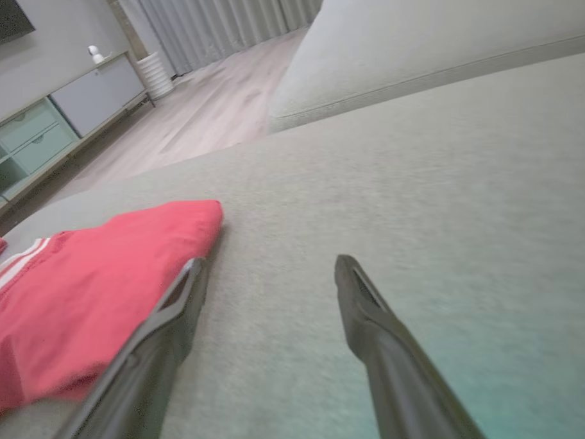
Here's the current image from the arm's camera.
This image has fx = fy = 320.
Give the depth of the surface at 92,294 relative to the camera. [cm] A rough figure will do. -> Roughly 17 centimetres
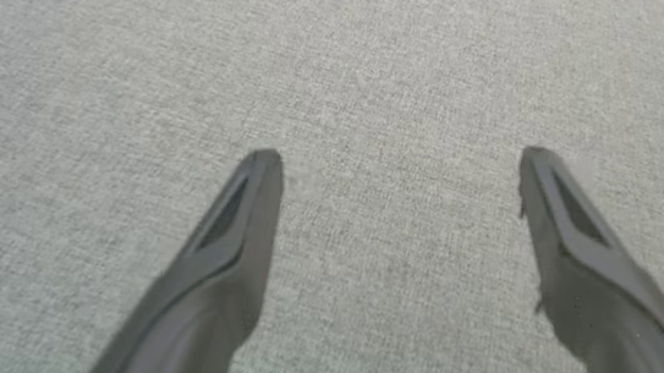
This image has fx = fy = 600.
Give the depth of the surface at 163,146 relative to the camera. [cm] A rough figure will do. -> Roughly 19 centimetres
